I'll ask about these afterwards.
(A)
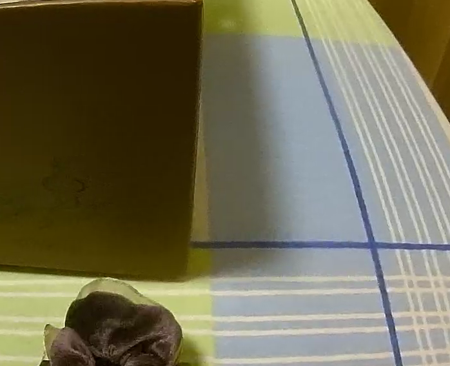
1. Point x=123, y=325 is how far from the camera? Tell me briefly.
Close to 123 mm.
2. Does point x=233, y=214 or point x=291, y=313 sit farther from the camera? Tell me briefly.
My answer is point x=233, y=214.
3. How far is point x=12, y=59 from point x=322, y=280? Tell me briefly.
That's roughly 146 mm.
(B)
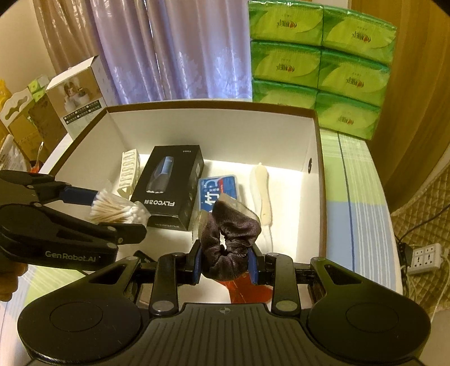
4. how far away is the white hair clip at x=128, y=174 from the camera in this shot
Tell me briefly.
About 297 mm.
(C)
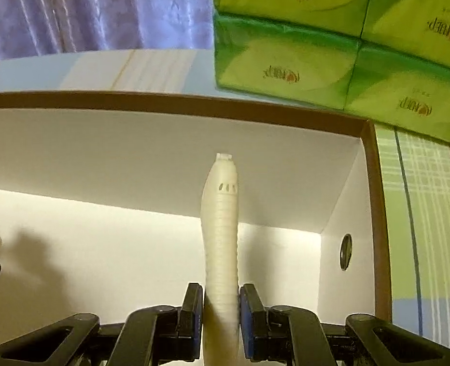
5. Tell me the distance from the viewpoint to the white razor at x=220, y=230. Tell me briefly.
Looks like 133 mm.
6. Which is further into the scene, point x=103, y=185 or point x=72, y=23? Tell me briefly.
Point x=72, y=23 is more distant.
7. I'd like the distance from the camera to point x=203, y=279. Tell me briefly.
238 mm, roughly.
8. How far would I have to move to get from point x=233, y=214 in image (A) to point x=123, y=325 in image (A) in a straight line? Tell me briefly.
I get 100 mm.
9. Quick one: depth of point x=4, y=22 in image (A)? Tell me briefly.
Its depth is about 101 mm.
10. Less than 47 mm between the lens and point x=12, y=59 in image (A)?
Nope.
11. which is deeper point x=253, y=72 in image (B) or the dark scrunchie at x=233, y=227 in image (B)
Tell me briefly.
Point x=253, y=72 in image (B) is more distant.
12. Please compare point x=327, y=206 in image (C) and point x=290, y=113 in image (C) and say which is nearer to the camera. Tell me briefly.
Should be point x=290, y=113 in image (C).
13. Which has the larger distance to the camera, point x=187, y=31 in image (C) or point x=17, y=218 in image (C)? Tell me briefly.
The more distant is point x=187, y=31 in image (C).
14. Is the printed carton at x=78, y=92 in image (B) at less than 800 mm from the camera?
Yep.
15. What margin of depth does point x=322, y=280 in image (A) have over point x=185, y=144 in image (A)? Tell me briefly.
I'd say 61 mm.
